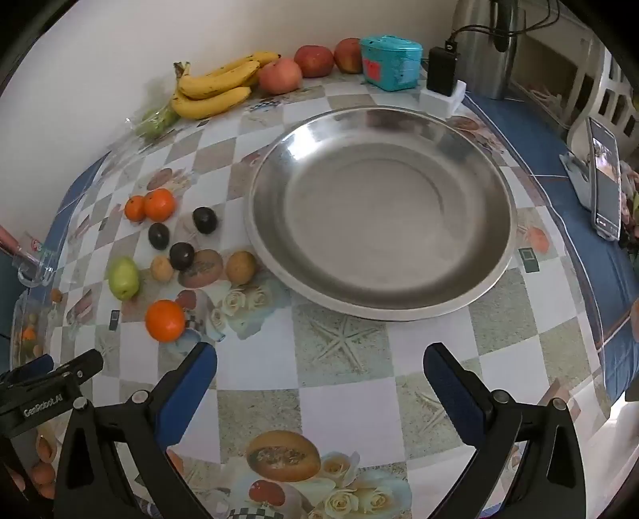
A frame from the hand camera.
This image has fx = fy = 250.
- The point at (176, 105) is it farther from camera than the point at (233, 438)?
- yes
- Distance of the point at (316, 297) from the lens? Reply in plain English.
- Maybe 15.1cm.
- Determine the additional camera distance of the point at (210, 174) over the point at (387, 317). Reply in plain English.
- Looks like 12.9cm.
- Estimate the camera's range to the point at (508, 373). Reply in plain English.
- It's about 13.4cm away.
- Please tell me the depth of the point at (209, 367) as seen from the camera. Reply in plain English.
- Depth: 9.4cm.
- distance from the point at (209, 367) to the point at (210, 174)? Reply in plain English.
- I'd say 25.6cm.
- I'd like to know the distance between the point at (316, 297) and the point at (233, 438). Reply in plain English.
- 12.7cm
